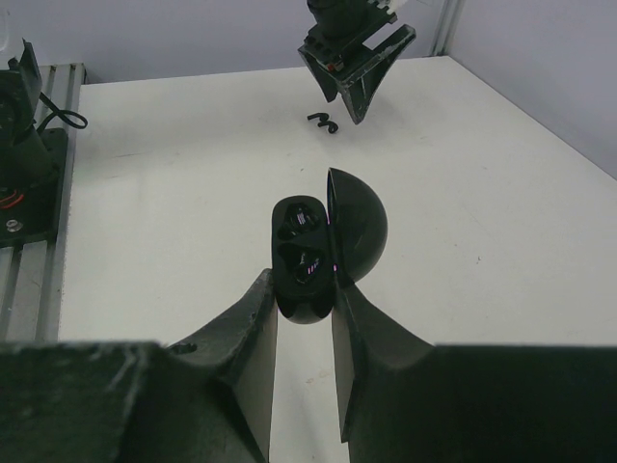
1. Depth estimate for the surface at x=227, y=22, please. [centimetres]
67.0 centimetres.
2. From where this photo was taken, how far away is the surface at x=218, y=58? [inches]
27.9 inches.
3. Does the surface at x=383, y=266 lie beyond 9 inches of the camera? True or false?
True.
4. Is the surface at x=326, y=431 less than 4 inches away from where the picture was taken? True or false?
False.
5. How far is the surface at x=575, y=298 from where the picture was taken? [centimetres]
37.9 centimetres.
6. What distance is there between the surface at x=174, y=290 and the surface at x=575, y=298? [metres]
0.398 metres.
